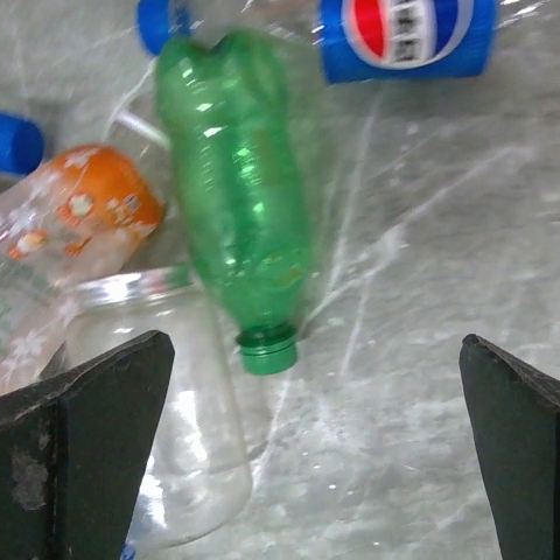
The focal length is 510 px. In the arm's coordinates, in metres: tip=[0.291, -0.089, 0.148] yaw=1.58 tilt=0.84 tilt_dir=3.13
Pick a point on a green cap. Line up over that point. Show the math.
Green cap: pixel (268, 349)
Spot straight below the gripper: (320, 302)
Error right in the picture ≈ -0.025 m
Error up in the picture ≈ -0.020 m
Picture right, in the arm's axes = (cos(yaw), sin(yaw)) = (cos(1.58), sin(1.58)) = (-0.009, 1.000)
Picture up, in the arm's axes = (-sin(yaw), cos(yaw)) = (-1.000, -0.009)
Move = error right * picture right + error up * picture up = -0.025 * (-0.009, 1.000) + (-0.020) * (-1.000, -0.009) = (0.020, -0.025) m
New position = tip + move = (0.291, -0.089) + (0.020, -0.025) = (0.311, -0.114) m
Length of the move = sqrt(0.020^2 + (-0.025)^2) = 0.032 m
Lined up to begin with (within 0.02 m)? 0.032 >= 0.02, so no
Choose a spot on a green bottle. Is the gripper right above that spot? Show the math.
Green bottle: pixel (224, 82)
Spot straight below the gripper: (320, 302)
Error right in the picture ≈ -0.040 m
Error up in the picture ≈ 0.098 m
Picture right, in the arm's axes = (cos(yaw), sin(yaw)) = (cos(1.58), sin(1.58)) = (-0.009, 1.000)
Picture up, in the arm's axes = (-sin(yaw), cos(yaw)) = (-1.000, -0.009)
Move = error right * picture right + error up * picture up = -0.040 * (-0.009, 1.000) + 0.098 * (-1.000, -0.009) = (-0.098, -0.041) m
New position = tip + move = (0.291, -0.089) + (-0.098, -0.041) = (0.193, -0.130) m
Length of the move = sqrt((-0.098)^2 + (-0.041)^2) = 0.106 m
Lined up (within 0.02 m)? 0.106 >= 0.02, so no
